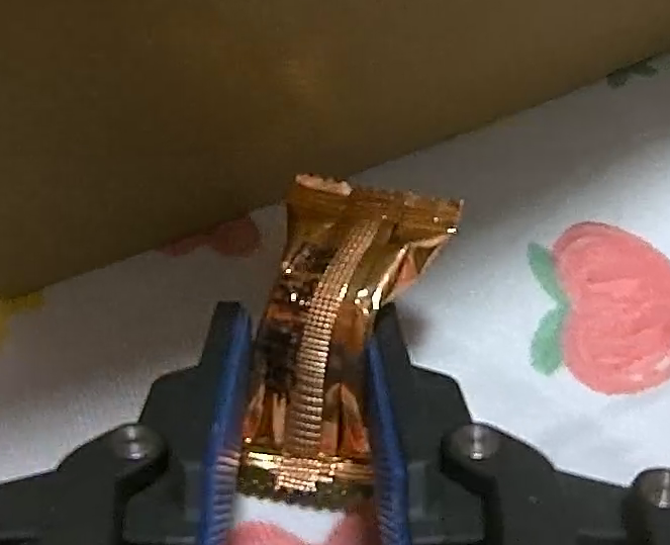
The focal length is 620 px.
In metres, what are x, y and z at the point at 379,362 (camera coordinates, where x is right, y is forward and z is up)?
(0.007, 0.104, -0.015)

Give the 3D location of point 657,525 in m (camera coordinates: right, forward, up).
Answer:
(0.040, 0.066, -0.033)

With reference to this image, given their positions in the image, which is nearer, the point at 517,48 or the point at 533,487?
the point at 533,487

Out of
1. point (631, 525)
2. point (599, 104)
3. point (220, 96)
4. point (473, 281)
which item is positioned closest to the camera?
point (631, 525)

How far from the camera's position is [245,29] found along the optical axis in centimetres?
10.7

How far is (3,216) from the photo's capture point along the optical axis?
118 mm

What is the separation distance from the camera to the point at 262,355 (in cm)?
11.8

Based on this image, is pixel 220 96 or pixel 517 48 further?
pixel 517 48

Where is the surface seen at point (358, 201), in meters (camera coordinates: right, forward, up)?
(0.005, 0.125, 0.014)

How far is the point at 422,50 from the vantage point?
0.13 m

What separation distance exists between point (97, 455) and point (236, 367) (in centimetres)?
3.0

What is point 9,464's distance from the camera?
0.401 ft

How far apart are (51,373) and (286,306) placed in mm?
63

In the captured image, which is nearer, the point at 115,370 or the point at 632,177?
the point at 115,370

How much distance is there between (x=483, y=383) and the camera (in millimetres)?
136

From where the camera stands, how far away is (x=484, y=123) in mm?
175

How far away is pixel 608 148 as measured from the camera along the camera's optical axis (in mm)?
173

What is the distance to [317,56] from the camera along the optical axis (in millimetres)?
121

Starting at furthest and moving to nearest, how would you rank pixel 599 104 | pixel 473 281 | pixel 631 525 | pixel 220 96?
1. pixel 599 104
2. pixel 473 281
3. pixel 220 96
4. pixel 631 525

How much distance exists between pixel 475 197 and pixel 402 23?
56 mm

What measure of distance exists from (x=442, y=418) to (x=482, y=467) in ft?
0.04

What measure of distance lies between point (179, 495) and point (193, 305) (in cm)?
7.3

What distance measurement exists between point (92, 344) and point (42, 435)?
0.03 meters
